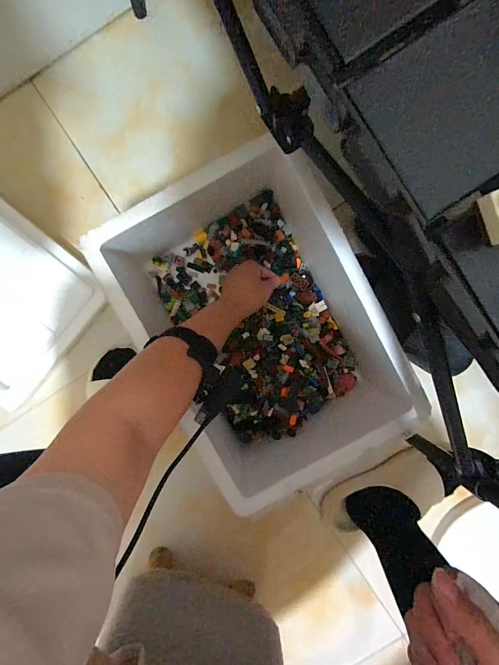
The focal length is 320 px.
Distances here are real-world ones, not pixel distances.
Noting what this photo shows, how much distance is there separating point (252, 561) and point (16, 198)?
829 mm

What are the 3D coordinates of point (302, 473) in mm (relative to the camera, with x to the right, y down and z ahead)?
(70, 187, 426)

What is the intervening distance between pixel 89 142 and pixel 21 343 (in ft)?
1.247

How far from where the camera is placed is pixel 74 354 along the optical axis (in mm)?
597

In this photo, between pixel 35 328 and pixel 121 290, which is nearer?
pixel 121 290

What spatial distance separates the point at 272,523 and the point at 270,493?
0.342 metres

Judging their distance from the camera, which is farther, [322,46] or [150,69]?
[150,69]

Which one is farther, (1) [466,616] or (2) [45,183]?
(2) [45,183]

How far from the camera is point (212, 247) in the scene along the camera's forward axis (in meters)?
0.554

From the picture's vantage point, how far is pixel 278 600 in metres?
0.634

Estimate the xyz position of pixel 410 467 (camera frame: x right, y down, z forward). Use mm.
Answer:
(343, 288, 682)

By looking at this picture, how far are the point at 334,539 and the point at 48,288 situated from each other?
73.6cm

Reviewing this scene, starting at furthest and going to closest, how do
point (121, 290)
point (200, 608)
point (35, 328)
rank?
point (35, 328) > point (200, 608) > point (121, 290)

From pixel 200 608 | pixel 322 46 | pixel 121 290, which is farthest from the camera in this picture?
pixel 200 608

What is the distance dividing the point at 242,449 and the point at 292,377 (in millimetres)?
149

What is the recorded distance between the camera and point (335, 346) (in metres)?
0.555

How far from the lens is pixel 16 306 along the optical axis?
561mm

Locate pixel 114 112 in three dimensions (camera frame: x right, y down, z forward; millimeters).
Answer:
(-238, -387, 565)

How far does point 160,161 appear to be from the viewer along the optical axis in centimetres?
56.5

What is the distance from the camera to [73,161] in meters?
0.576

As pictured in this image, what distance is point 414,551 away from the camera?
51.0 cm

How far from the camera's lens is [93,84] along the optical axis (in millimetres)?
561

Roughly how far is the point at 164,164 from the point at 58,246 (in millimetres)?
234
